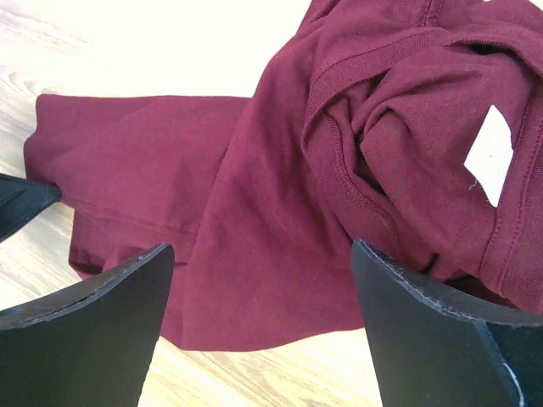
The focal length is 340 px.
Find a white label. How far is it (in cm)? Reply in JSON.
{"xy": [489, 158], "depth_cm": 13.6}
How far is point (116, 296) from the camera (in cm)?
9.6
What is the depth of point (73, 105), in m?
0.310
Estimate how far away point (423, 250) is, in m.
0.169
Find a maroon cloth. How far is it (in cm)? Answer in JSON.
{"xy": [345, 148], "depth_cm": 17.1}
